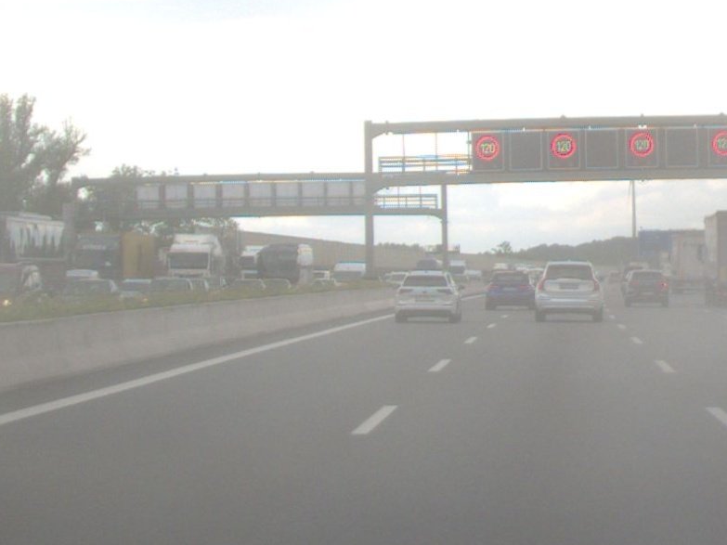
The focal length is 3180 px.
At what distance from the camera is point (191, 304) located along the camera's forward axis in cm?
5690

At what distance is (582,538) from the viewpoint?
18.2 m

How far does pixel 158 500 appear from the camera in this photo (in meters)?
20.9

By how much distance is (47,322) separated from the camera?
41.2 meters

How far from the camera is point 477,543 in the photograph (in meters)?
17.8

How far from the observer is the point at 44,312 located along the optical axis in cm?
4170

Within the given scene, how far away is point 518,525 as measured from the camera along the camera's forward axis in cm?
1895
